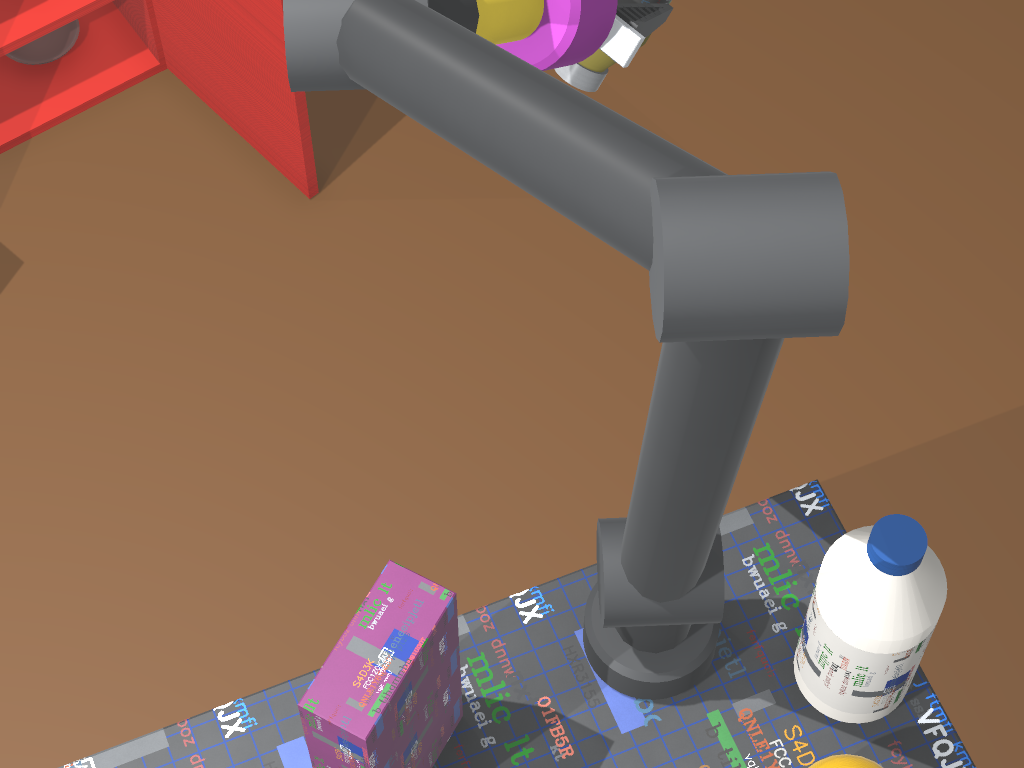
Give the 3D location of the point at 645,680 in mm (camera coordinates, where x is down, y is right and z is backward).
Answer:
(172, 77, -1211)

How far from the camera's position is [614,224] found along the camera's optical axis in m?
0.798

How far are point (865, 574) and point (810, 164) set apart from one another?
140.5 centimetres

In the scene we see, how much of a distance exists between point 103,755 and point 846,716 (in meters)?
0.435

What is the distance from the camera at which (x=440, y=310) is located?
2360mm

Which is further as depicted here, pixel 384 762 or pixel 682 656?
pixel 682 656

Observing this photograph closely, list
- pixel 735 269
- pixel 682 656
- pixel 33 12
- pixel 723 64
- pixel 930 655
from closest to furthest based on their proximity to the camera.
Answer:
1. pixel 735 269
2. pixel 682 656
3. pixel 930 655
4. pixel 33 12
5. pixel 723 64

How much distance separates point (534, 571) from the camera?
86.51 inches

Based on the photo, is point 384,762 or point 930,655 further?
point 930,655

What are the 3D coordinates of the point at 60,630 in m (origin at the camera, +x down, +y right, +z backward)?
(0.255, -0.467, -2.163)

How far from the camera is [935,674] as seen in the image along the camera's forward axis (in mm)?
2139

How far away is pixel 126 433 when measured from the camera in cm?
228.0

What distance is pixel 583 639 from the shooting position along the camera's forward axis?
49.21 inches

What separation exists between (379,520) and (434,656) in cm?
113.2

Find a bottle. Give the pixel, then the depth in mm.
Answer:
(869,620), 1122 mm

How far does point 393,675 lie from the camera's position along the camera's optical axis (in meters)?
1.060

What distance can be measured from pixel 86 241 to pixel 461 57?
5.213 ft

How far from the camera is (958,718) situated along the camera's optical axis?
2.115 m
